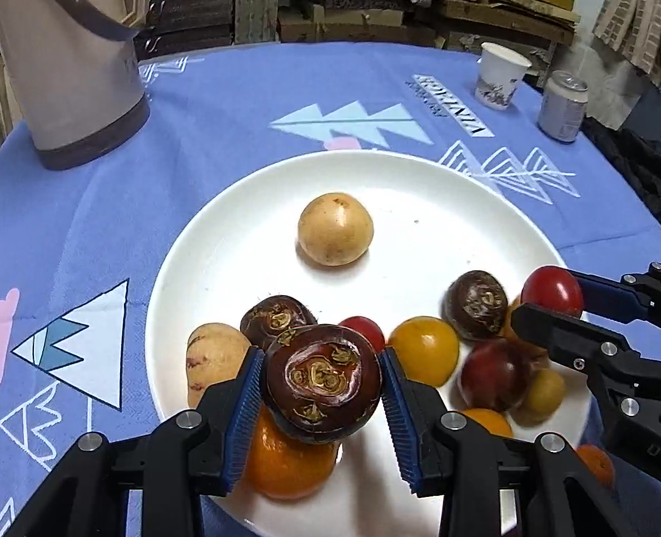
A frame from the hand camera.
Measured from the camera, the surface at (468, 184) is 0.238 m away.
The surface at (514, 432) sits 0.157 m from the camera.
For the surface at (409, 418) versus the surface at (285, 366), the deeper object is the surface at (285, 366).
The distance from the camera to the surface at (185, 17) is 0.916 m.
